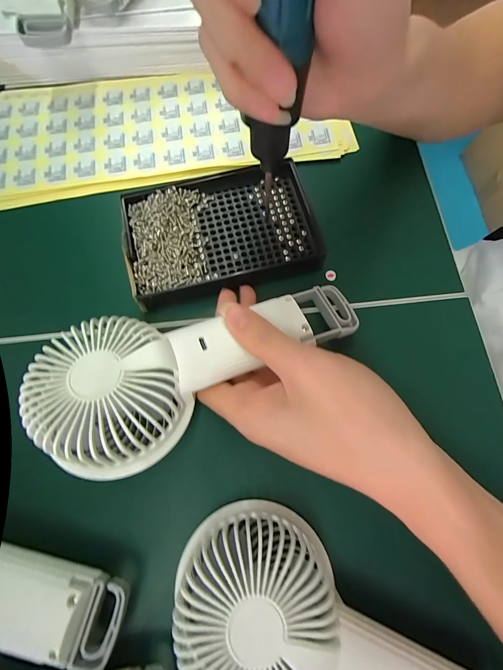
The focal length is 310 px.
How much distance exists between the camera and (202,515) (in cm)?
19.3

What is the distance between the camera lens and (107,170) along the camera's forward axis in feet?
0.863

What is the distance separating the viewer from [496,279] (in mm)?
323

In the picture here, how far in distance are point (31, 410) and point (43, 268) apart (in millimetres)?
193

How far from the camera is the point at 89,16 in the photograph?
0.261 metres

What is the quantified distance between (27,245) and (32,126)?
0.109m

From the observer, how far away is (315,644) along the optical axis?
5.48 inches

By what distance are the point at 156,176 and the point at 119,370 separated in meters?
0.188

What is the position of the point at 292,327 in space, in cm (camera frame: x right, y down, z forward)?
(2.6, -0.4, 18.9)

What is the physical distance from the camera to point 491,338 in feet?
0.979

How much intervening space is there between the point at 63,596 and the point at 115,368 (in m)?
0.118

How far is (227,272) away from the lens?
0.225 metres

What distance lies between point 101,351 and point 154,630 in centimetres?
16.5

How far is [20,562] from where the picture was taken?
0.537 feet

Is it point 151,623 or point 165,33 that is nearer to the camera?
point 151,623

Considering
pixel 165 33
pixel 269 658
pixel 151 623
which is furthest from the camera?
pixel 165 33

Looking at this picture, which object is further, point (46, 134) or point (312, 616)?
point (46, 134)

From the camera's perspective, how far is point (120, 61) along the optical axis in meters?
0.287

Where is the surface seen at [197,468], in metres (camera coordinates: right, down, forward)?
(-0.037, 0.092, 0.210)

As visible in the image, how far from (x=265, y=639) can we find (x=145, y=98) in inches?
15.97

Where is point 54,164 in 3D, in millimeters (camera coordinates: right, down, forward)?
(-171, -148, 265)

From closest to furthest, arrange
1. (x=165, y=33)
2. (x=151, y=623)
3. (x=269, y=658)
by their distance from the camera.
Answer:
(x=269, y=658)
(x=151, y=623)
(x=165, y=33)

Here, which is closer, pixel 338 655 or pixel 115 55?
pixel 338 655
